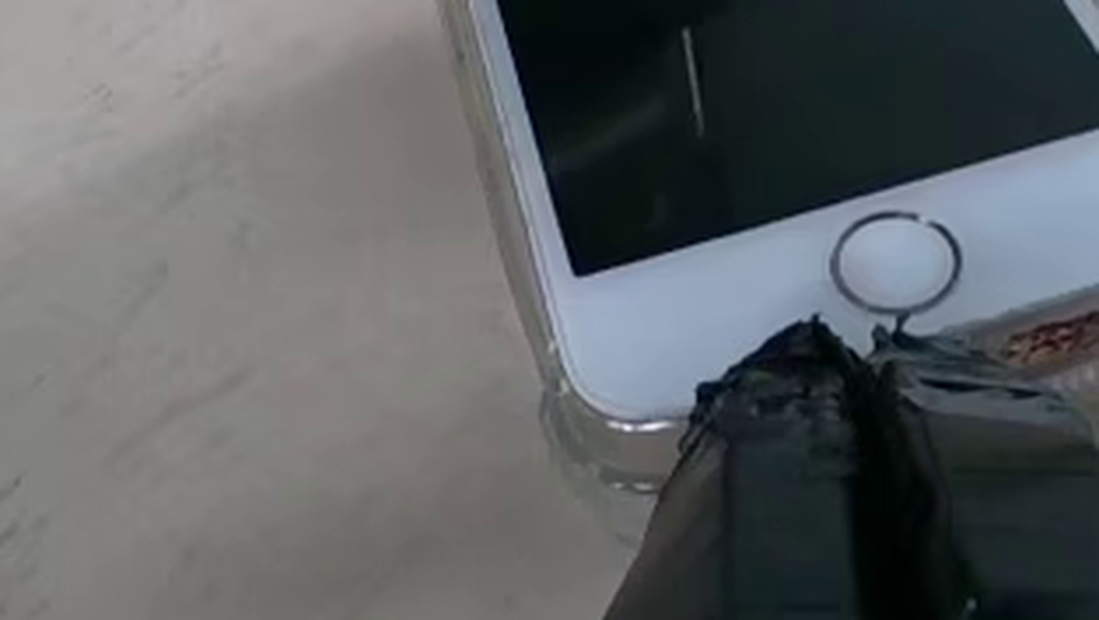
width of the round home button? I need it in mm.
around 10mm
